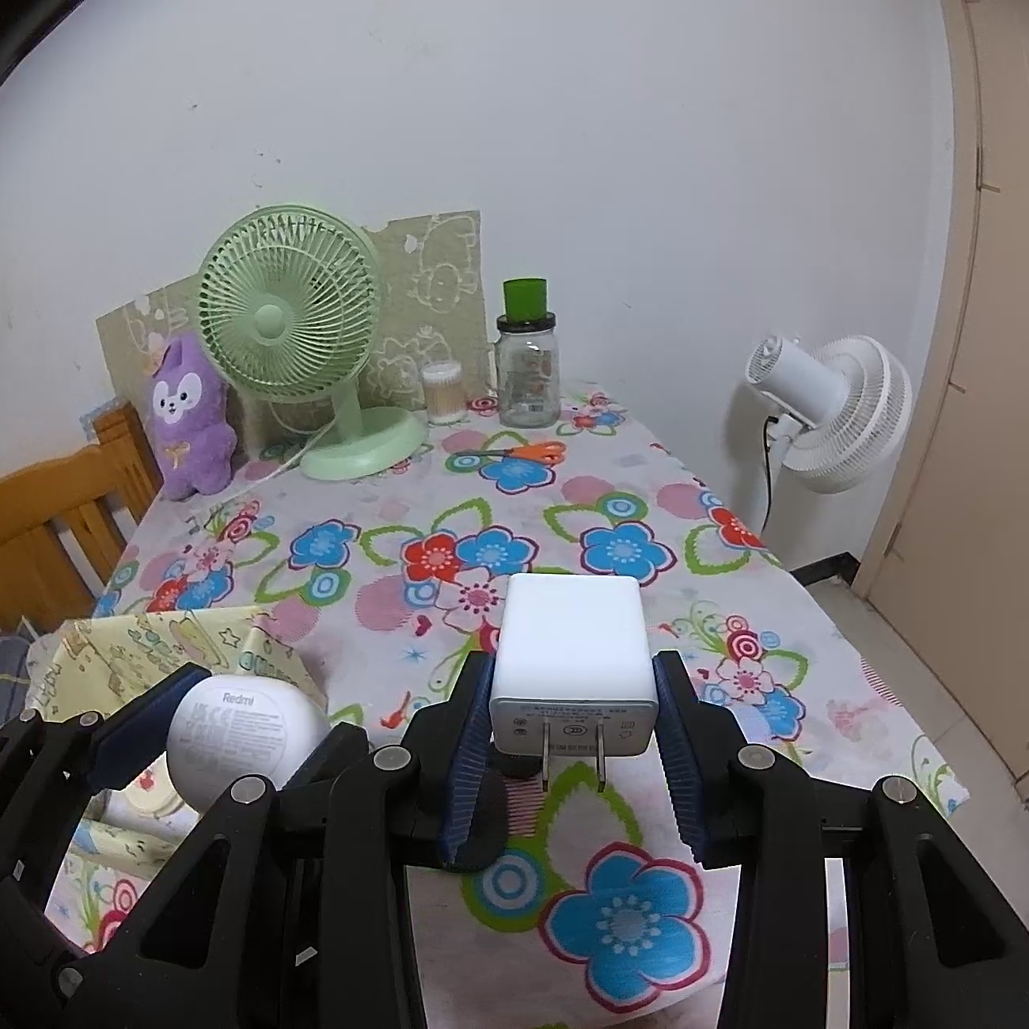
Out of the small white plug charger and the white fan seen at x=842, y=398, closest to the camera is the small white plug charger.
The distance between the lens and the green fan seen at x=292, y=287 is 34.9 centimetres.
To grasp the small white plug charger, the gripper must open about 3.7 centimetres.
